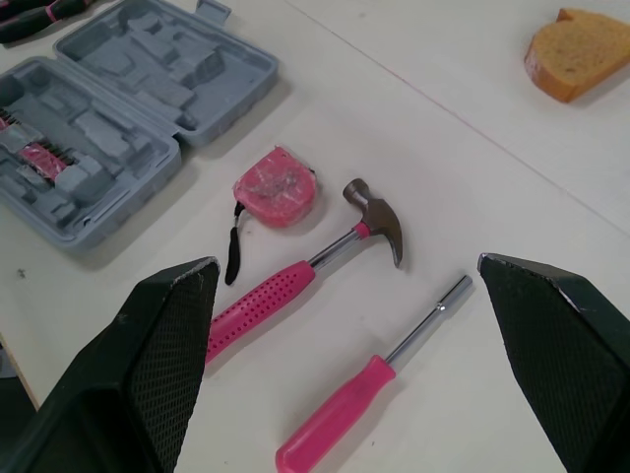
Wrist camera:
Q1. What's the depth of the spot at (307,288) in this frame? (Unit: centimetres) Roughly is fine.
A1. 28

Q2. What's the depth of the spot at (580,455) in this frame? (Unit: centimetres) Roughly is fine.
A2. 7

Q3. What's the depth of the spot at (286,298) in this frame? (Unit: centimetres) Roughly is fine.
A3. 26

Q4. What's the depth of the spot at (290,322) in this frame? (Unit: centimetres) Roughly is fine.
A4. 26

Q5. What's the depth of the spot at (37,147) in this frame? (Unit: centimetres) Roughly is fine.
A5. 31

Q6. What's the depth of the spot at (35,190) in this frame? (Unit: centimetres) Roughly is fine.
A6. 30

